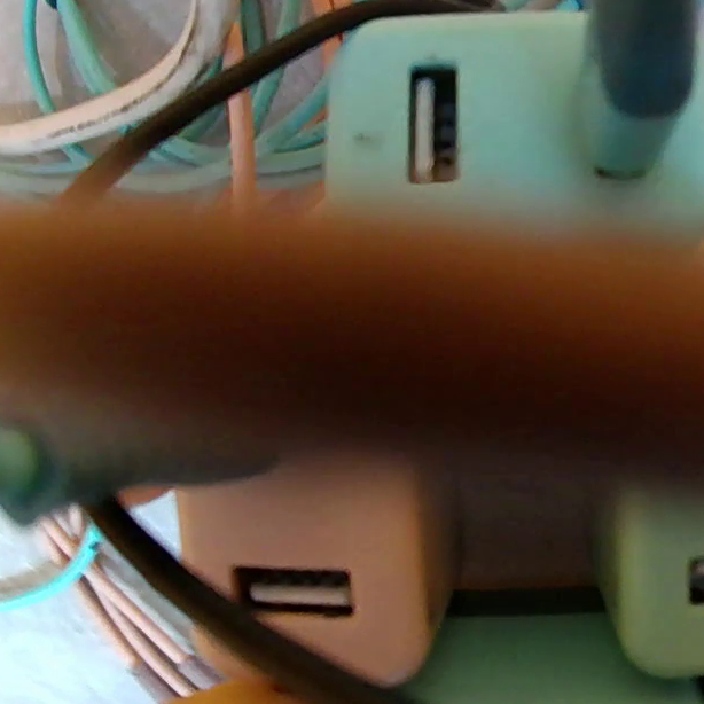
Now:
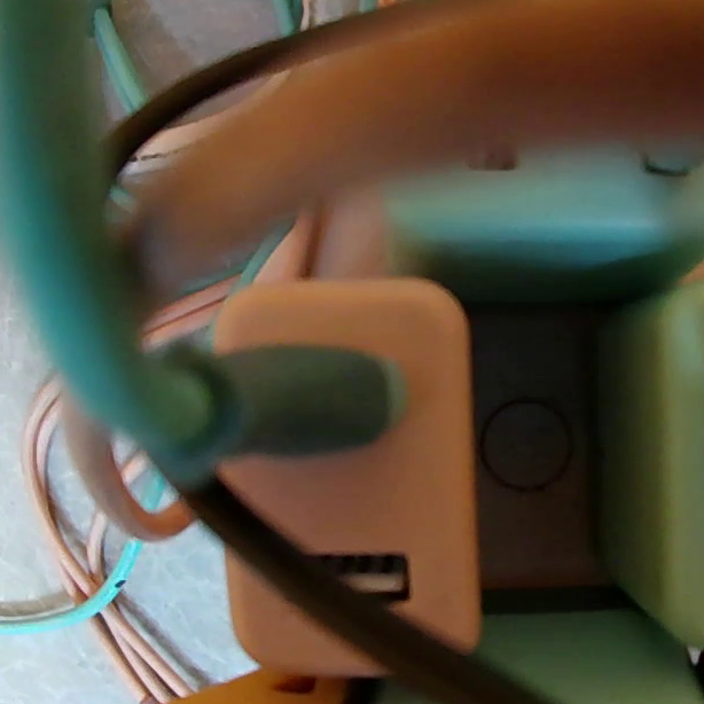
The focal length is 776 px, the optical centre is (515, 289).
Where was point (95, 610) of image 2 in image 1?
[79, 572]
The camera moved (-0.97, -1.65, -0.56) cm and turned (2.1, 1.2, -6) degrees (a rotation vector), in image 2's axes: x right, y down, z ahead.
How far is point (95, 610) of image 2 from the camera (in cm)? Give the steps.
Same point in image 1: (79, 572)
Lens distortion: too large to triangulate
Depth by eye ≈ 14.7 cm
